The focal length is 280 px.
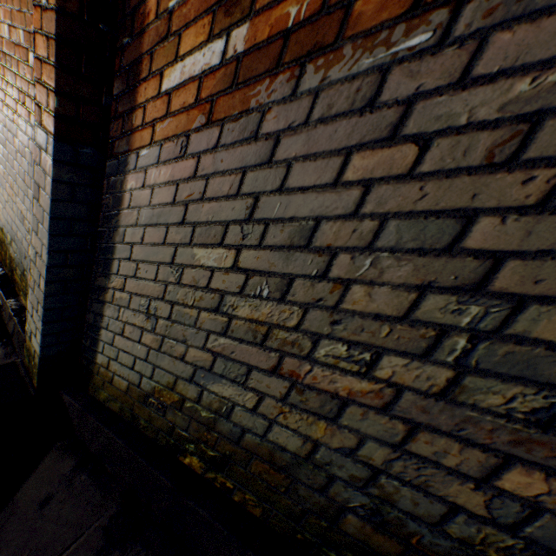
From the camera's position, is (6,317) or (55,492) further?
(6,317)

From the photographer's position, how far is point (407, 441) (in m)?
0.69

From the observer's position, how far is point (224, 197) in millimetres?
959

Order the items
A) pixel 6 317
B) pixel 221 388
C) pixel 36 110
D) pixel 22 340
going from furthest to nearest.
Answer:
1. pixel 6 317
2. pixel 22 340
3. pixel 36 110
4. pixel 221 388

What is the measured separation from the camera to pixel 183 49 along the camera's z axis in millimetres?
976

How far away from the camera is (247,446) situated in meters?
1.02

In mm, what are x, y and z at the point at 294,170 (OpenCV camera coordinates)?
(46, -305, 791)

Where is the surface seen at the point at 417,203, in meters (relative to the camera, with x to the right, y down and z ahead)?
(0.31, -0.17, 0.62)

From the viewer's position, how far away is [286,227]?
83cm

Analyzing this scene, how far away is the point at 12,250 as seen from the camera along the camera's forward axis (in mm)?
2635

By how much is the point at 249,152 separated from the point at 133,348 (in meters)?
1.16

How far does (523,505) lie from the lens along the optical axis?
0.57m

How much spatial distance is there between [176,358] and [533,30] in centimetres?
140

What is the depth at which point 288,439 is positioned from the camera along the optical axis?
35.6 inches

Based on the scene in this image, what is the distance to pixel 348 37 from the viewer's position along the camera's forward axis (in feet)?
2.17

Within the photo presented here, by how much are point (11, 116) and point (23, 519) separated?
2.77 meters

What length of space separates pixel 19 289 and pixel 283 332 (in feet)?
9.89

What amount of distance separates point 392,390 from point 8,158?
3417mm

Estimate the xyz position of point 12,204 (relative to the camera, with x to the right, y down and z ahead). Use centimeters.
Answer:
(-238, -66, 249)

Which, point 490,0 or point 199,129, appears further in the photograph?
point 199,129

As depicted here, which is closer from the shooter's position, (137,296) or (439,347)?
(439,347)

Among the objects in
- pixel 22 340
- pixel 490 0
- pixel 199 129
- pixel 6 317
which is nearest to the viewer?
pixel 490 0

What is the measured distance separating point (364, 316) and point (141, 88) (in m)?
1.26
